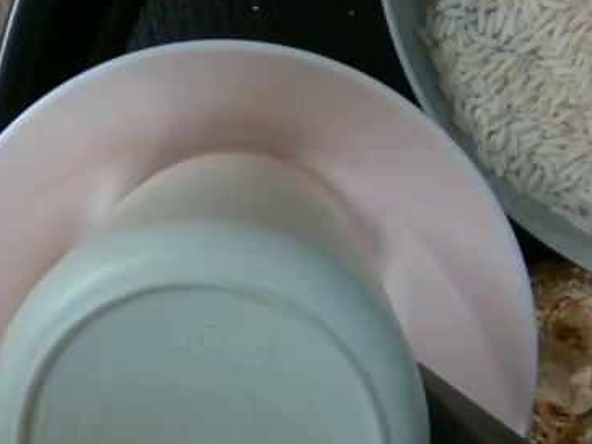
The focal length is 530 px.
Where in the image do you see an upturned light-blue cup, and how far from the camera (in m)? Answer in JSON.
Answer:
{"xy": [203, 343], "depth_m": 0.063}

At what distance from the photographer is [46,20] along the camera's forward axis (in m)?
0.126

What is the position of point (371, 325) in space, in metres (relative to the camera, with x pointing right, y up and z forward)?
(0.009, -0.012, 0.067)

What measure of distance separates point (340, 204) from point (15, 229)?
0.231 feet

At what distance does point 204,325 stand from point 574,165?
11.9cm

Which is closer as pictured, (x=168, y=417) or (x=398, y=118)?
(x=168, y=417)

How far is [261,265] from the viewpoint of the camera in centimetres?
6.3

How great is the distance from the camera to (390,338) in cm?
6.9

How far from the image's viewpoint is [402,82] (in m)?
0.147

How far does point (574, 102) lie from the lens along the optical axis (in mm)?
144

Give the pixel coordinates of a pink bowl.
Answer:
(23, 247)

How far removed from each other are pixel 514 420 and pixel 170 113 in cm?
8.9

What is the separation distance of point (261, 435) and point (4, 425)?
0.104 feet

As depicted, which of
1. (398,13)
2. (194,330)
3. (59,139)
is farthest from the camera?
(398,13)

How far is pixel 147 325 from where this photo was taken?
0.203ft

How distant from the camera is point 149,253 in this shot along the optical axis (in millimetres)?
61

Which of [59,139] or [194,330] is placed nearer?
[194,330]

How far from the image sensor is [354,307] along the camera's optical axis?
66 mm

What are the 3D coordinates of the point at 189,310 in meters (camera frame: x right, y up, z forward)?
(-0.013, -0.011, 0.062)
